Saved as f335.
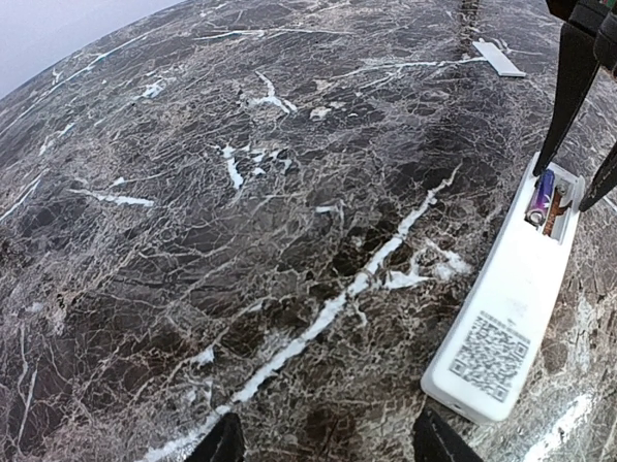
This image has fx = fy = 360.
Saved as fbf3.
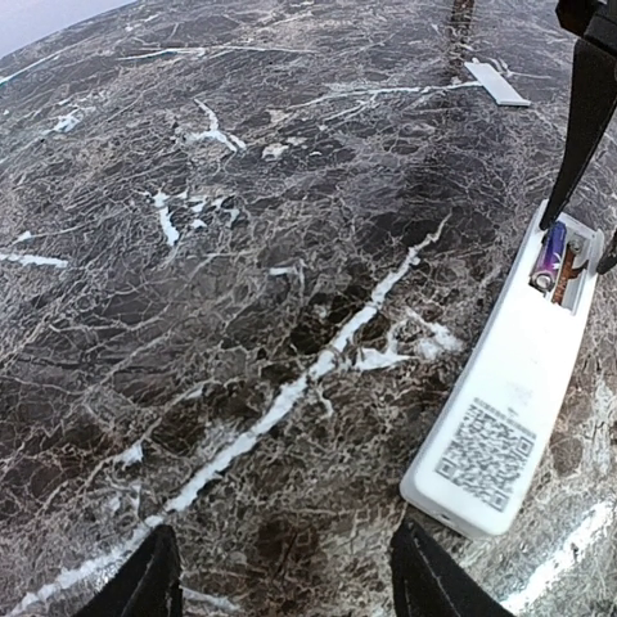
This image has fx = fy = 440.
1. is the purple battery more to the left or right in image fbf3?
Right.
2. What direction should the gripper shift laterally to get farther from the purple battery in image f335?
Left.
